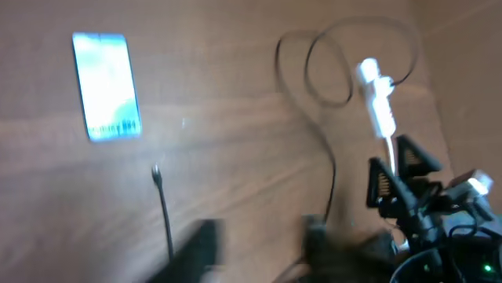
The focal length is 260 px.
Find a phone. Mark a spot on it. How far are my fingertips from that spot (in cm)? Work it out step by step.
Where the fingertips would meet: pixel (249, 232), depth ≈ 9.5 cm
Phone: pixel (112, 117), depth ≈ 38.8 cm
Forward = object depth - fingertip depth = 38.8 - 9.5 = 29.3 cm
Right of the fingertips ≈ -21.2 cm
Down from the fingertips ≈ -7.2 cm
Straight-line distance = sqrt(forward^2 + right^2 + down^2) = sqrt(29.3^2 + (-21.2)^2 + (-7.2)^2) = 36.9 cm
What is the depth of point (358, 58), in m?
0.715
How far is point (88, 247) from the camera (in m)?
0.357
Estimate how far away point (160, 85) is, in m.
0.439
